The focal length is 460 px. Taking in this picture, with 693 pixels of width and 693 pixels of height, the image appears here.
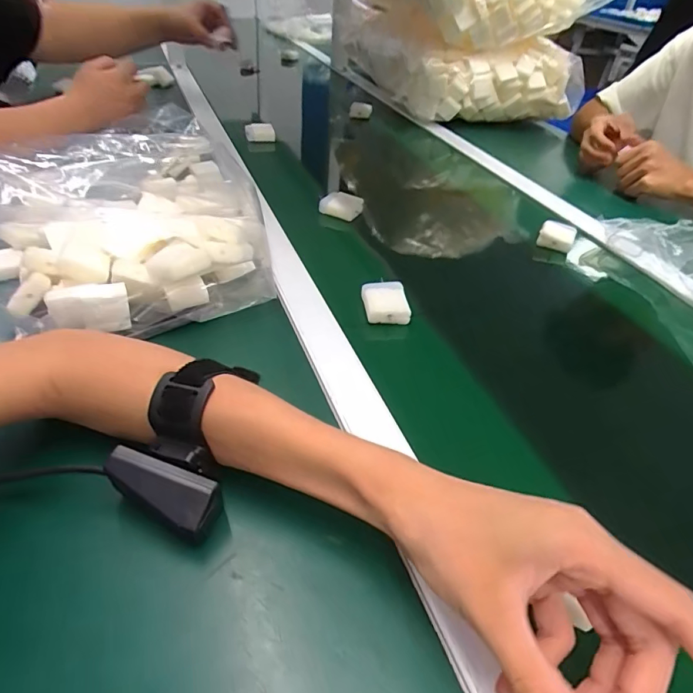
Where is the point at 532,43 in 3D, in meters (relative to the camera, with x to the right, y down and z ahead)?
(0.374, -0.610, 0.932)

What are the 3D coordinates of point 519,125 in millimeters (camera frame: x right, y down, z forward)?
(380, -486, 1017)

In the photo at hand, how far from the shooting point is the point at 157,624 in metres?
0.25

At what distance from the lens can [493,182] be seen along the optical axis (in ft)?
3.51

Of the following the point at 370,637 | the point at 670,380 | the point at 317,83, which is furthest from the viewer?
the point at 317,83

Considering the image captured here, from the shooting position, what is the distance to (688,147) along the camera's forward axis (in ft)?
2.73

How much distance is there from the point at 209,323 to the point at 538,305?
81.8 cm

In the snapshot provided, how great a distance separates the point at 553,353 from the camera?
1027mm

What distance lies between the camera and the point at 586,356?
99.7cm

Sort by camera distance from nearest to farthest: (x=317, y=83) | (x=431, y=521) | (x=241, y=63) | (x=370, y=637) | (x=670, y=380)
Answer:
(x=431, y=521) < (x=370, y=637) < (x=670, y=380) < (x=241, y=63) < (x=317, y=83)

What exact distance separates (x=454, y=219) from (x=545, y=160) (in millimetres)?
236

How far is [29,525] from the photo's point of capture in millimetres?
290

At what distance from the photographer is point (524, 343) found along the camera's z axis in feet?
3.44

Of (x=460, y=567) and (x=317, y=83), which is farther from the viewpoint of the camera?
(x=317, y=83)

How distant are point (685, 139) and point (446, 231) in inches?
18.84

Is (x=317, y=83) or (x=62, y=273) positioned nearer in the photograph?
(x=62, y=273)

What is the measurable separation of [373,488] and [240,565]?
10.1 centimetres

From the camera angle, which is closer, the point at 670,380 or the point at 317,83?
the point at 670,380

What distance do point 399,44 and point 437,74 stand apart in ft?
0.57

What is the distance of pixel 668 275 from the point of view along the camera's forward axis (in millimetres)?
554

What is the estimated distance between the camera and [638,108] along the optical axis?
0.90 metres

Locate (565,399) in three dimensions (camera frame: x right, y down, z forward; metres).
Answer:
(0.493, 0.118, 1.043)

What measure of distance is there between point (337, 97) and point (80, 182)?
1.03m
